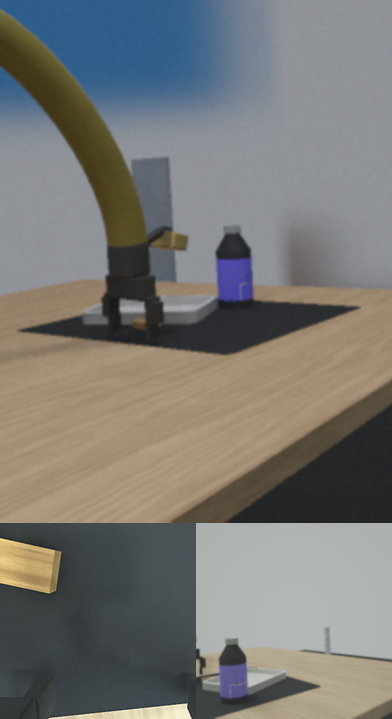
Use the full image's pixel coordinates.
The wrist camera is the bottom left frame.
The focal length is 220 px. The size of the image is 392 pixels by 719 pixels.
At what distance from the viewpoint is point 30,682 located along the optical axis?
0.141 m

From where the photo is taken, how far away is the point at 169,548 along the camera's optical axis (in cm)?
11.1

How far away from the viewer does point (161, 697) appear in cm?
13.3

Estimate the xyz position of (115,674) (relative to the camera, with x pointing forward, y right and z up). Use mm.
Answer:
(133, 10, -33)

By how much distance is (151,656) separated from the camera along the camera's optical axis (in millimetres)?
127

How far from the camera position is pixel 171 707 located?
0.134 m

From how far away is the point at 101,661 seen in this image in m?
0.131

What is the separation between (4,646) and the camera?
0.137 meters

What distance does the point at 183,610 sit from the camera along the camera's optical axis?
4.62 inches

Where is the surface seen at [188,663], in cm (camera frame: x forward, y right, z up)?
(12.5, 5.4, -2.5)

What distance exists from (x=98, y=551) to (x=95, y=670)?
0.069m

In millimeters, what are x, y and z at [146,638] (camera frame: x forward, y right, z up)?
(124, 28, -10)

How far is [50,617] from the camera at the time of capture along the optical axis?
0.128 metres

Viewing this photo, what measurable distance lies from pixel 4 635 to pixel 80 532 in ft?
0.240
